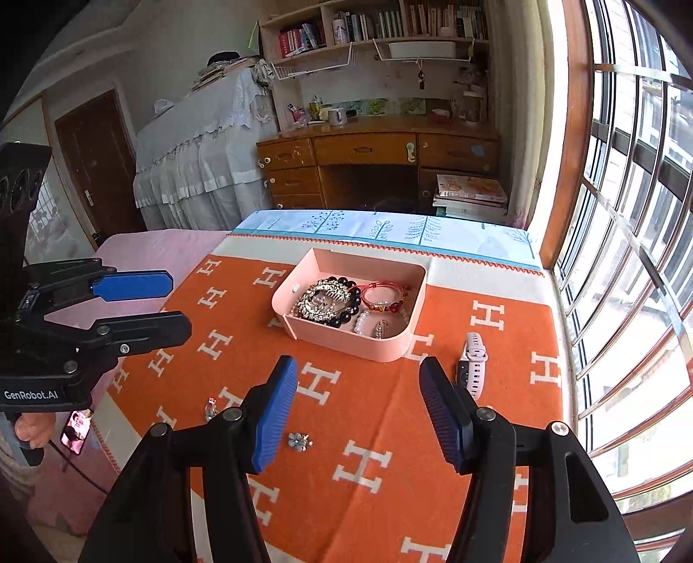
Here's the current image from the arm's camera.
Out of point column 307, row 360 and point column 189, row 186, closest to the camera is point column 307, row 360.
The picture puts point column 348, row 70 at a depth of 123 cm.
The camera's distance to point column 436, row 137 comes out to 95 cm.
The estimated depth of point column 454, row 268 from the camera is 41 cm.
The depth of point column 150, row 237 is 106 cm.
The camera sees point column 293, row 283 at a depth of 37 cm.
